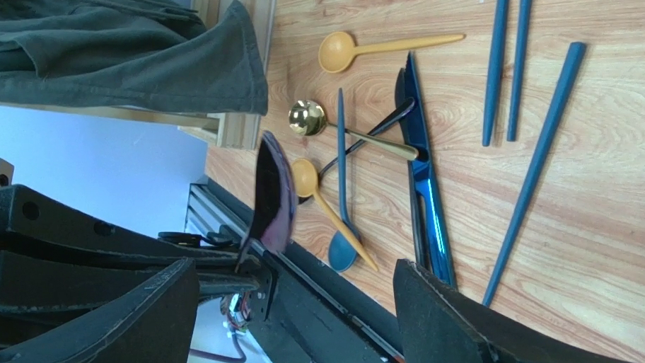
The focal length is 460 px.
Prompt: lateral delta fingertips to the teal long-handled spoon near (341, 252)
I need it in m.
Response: 0.04 right

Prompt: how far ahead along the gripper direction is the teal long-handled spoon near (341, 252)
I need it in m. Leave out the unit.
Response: 0.16

